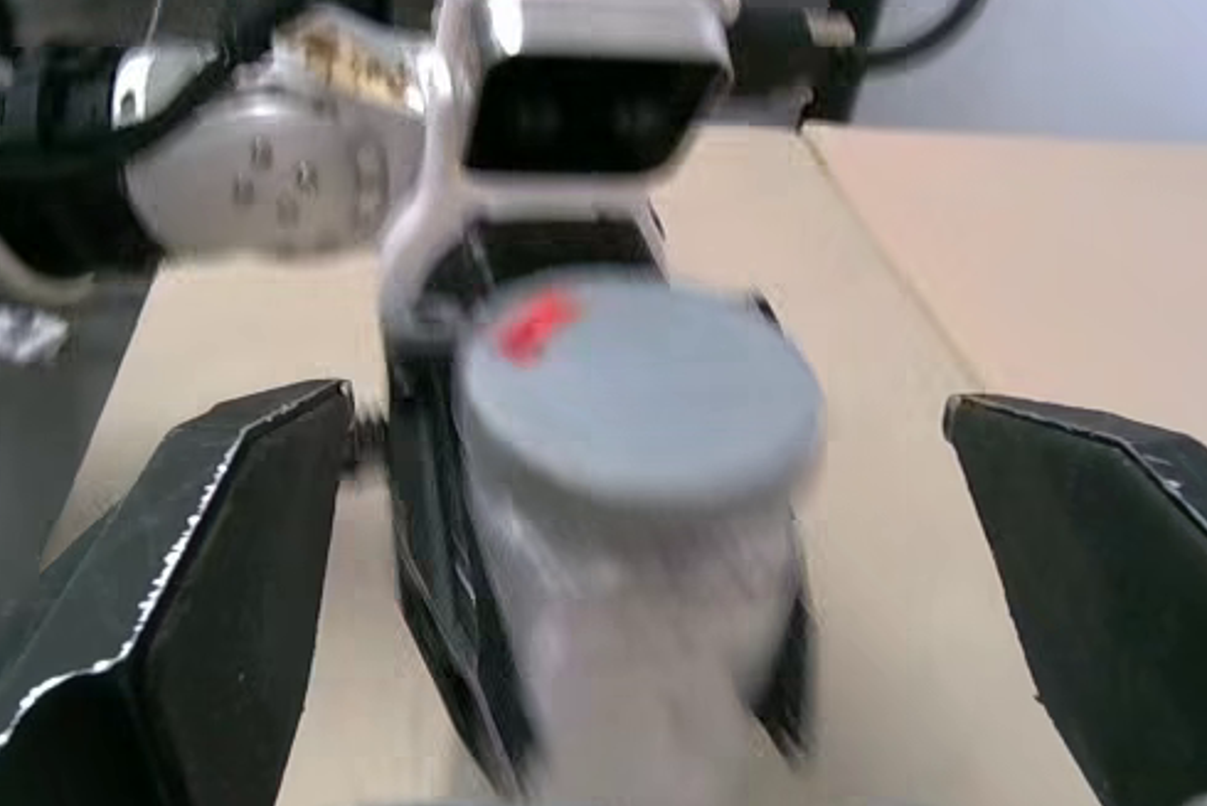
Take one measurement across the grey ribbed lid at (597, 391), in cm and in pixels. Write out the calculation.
True size ≈ 4.3 cm
Edges: (458, 379), (819, 411)
Apparent size = √((819 - 458)² + (411 - 379)²) = 362 px
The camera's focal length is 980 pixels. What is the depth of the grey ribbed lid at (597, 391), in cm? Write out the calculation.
Depth = focal length × true size / apparent size = 980 × 4.3 / 362 = 11.6 cm
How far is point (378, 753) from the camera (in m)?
0.27
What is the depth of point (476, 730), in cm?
13.8
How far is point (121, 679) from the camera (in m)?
0.06
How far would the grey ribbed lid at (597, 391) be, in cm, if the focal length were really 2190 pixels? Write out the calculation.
Depth = focal length × true size / apparent size = 2190 × 4.3 / 362 = 26.0 cm
